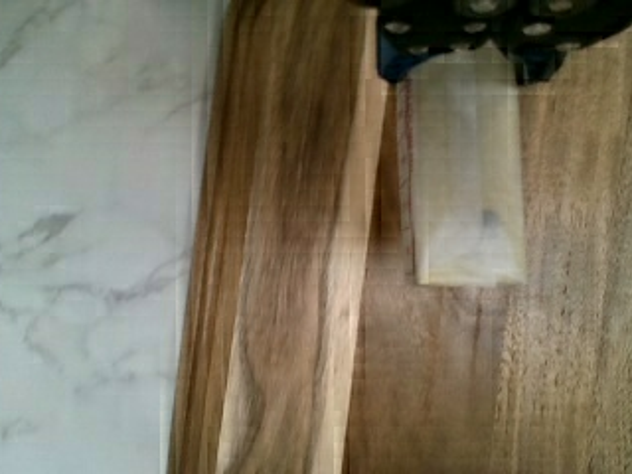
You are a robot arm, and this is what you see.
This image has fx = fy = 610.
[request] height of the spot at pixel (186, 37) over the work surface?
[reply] 0.0 centimetres
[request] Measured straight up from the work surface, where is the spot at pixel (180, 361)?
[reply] 1.6 centimetres
